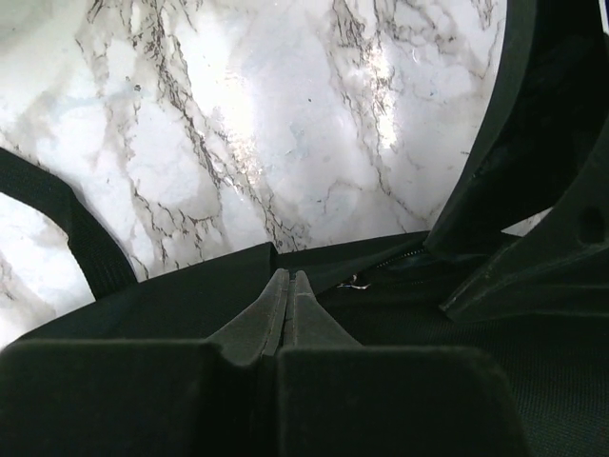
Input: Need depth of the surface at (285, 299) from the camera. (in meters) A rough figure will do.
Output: 0.11 m
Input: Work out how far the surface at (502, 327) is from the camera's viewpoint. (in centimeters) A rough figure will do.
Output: 15 cm
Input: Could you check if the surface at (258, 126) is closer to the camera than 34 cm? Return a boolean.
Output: true
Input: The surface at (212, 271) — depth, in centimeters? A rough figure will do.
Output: 20 cm
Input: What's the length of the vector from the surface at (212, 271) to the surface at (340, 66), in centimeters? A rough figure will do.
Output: 15 cm
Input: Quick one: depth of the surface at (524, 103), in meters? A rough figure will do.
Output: 0.11 m
